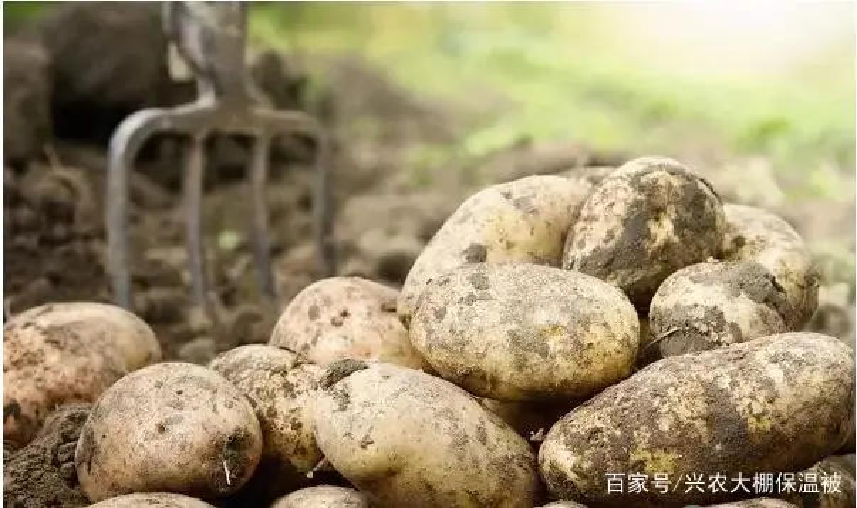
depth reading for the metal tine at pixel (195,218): 1.64m
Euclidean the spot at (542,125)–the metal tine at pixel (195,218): 0.46m
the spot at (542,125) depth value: 1.90m
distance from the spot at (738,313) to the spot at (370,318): 0.27m
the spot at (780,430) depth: 1.05m
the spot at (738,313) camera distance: 1.12m
